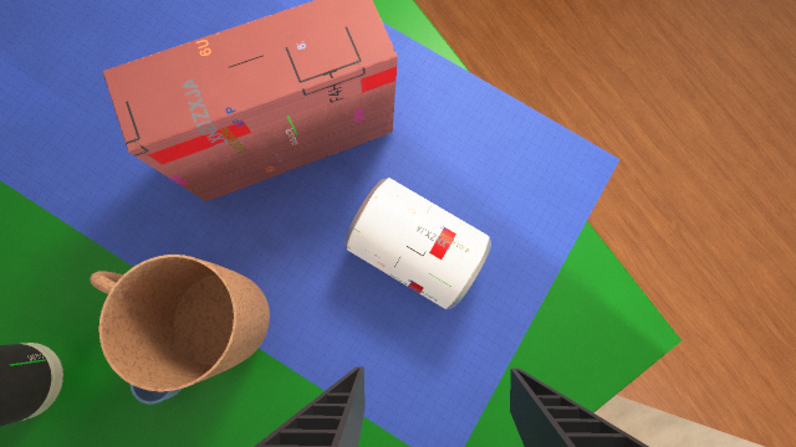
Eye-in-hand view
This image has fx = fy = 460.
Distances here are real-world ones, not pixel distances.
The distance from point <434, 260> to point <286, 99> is 16.5cm.
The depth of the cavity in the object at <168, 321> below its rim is 10.7cm.
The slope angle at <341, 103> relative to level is 90 degrees.
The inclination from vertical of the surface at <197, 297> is 90 degrees.
